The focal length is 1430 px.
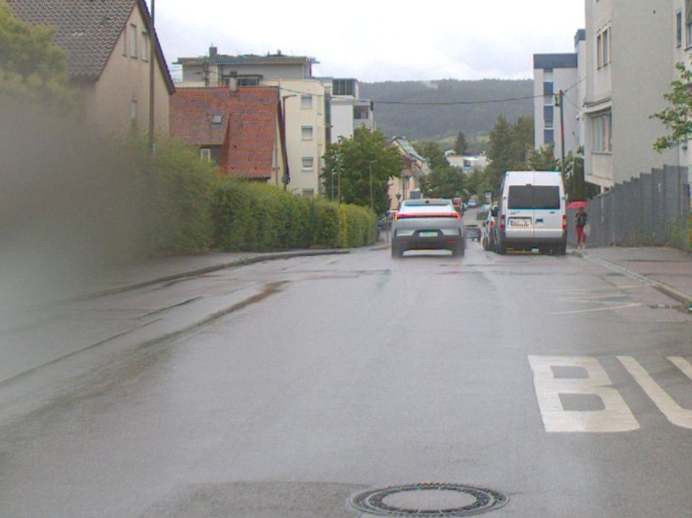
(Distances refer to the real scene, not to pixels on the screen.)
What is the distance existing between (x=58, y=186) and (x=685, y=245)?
54.1 feet

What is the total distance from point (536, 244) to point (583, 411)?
102 feet

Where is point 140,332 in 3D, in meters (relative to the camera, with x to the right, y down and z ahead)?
(-2.26, 0.77, 16.31)

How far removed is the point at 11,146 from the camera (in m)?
23.7

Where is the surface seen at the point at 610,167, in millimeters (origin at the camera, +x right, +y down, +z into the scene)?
(12730, -4189, 67978)

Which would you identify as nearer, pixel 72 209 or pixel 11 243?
pixel 11 243

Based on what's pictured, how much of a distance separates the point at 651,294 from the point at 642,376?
31.6ft

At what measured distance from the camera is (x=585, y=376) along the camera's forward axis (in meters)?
11.4

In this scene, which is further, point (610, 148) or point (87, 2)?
point (610, 148)

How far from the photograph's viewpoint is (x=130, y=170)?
31476mm

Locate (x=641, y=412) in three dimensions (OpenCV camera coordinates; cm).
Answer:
(199, 99, 954)

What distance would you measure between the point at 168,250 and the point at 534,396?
87.9ft

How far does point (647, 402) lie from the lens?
9.94 metres

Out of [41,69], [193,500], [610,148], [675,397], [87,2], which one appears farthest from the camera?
[610,148]

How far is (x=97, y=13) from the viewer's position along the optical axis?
50028 mm

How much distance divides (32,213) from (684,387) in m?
15.7

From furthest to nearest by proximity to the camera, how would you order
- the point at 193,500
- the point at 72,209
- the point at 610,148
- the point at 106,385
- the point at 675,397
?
the point at 610,148, the point at 72,209, the point at 106,385, the point at 675,397, the point at 193,500

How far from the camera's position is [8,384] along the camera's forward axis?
11.6 metres

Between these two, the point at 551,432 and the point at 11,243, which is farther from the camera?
the point at 11,243

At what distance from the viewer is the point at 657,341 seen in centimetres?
1405

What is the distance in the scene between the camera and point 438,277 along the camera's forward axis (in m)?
37.4

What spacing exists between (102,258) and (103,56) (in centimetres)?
1806

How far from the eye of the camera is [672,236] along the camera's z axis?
37.3m
